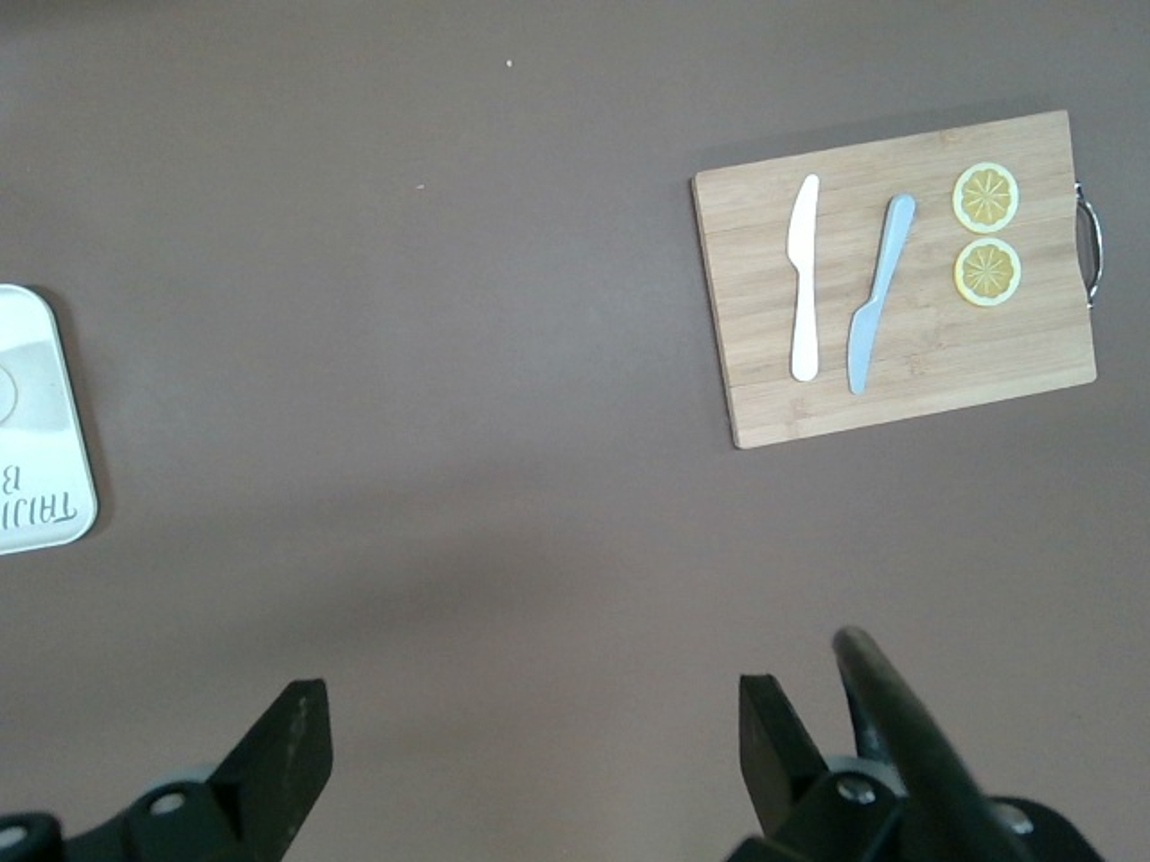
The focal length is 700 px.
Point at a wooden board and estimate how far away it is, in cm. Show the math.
Pixel: (947, 354)
Edges: (714, 311), (1076, 249)
Apparent size = sqrt((1076 - 714)^2 + (311 - 249)^2) = 367 px
Physical size ≈ 32.6 cm
Depth = focal length * physical size / apparent size = 700 * 32.6 / 367 = 62.2 cm
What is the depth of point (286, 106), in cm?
57.1
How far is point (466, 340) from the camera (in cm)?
59.6
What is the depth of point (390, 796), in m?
0.628
